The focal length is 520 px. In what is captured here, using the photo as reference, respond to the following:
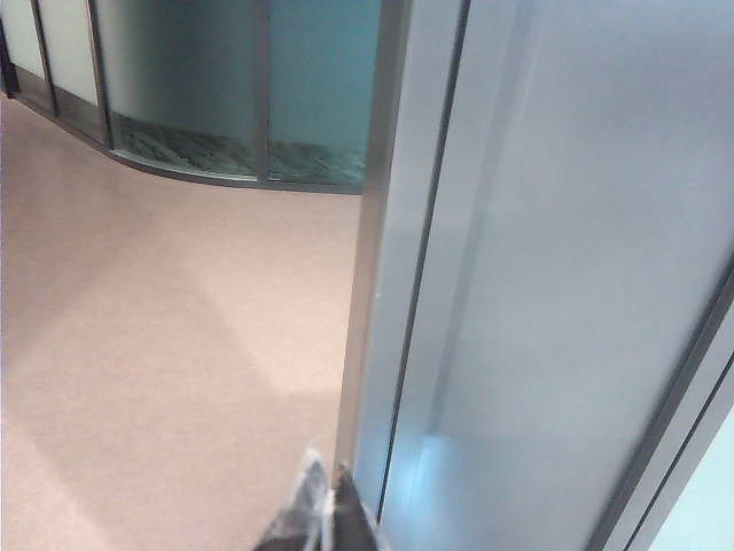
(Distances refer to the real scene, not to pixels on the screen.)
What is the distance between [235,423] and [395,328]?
3.861ft

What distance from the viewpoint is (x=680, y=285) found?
1.218 ft

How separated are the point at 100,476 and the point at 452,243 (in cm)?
120.4

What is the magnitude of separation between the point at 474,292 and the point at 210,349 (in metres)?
1.44

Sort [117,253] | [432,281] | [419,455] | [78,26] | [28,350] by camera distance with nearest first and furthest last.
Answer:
1. [432,281]
2. [419,455]
3. [28,350]
4. [117,253]
5. [78,26]

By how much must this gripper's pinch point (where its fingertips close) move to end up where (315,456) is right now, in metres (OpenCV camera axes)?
(-0.145, 0.418, 1.230)

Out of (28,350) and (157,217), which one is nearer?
(28,350)

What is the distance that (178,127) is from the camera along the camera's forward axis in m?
2.87

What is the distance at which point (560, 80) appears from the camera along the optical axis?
286 mm

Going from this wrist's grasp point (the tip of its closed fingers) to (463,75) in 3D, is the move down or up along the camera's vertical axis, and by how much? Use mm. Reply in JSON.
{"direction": "up", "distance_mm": 141}

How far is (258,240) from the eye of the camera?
2353mm

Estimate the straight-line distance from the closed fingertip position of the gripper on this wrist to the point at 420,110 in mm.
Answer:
218

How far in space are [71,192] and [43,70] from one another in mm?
1136

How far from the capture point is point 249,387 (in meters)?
1.51

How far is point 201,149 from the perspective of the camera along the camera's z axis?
9.580 ft

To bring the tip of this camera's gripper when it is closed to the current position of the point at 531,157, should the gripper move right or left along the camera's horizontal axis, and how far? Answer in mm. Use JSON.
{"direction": "right", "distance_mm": 100}

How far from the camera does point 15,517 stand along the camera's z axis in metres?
1.08

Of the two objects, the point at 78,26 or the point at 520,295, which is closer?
the point at 520,295

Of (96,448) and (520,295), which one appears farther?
(96,448)

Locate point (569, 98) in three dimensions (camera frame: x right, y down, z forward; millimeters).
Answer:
(108, -100, 292)

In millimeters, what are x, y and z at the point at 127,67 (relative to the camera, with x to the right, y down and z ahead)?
(-1299, -1094, 2732)

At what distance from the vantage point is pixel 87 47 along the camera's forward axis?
110.40 inches

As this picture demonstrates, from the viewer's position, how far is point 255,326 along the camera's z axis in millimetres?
1773

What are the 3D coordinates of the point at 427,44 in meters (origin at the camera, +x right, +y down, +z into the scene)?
(0.025, -0.114, 0.256)

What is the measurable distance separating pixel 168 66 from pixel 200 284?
1.40 metres

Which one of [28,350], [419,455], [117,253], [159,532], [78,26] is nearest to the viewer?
[419,455]

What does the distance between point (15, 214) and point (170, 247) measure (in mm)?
710
